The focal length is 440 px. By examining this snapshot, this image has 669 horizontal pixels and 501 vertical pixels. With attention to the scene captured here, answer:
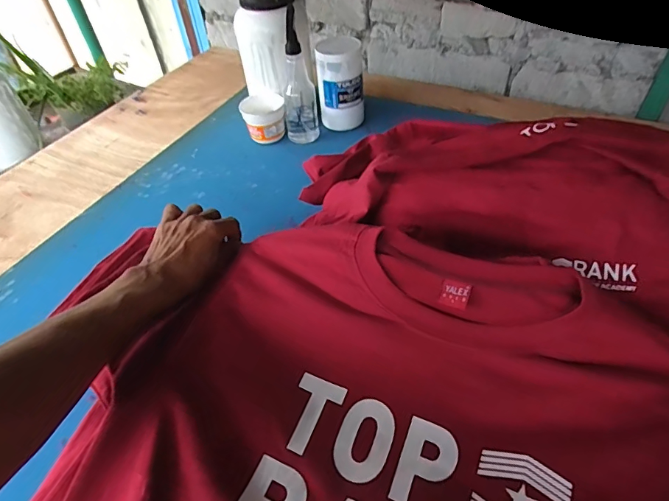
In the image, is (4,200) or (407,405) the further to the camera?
(4,200)

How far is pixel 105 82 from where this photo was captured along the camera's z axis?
118.0 centimetres

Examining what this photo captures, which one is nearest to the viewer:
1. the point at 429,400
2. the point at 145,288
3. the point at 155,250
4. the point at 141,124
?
the point at 429,400

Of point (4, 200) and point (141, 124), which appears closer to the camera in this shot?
point (4, 200)

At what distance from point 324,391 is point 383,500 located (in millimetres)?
101

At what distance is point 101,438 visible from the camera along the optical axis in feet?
1.218

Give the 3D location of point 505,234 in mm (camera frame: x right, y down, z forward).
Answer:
(201, -19, 512)

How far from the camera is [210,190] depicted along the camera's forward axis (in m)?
0.870

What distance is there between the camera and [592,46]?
1.032 m

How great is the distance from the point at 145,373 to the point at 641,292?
517 millimetres

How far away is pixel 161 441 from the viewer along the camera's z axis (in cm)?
37.2

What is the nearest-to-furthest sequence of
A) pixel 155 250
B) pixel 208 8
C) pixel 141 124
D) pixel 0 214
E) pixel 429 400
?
pixel 429 400 → pixel 155 250 → pixel 0 214 → pixel 141 124 → pixel 208 8

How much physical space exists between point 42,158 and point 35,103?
315 mm

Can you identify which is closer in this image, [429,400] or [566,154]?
[429,400]

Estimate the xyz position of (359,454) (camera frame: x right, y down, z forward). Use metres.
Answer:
(0.021, 0.170, 0.364)

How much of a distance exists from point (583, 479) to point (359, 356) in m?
0.196

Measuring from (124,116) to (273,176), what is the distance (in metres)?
0.482

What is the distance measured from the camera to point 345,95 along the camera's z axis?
2.993 ft

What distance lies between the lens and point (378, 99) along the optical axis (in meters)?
1.070

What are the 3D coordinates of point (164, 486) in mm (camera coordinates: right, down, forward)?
(-137, 191, 352)

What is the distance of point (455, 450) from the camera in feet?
1.173

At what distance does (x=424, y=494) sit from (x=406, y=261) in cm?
19.5

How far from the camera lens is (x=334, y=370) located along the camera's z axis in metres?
0.407
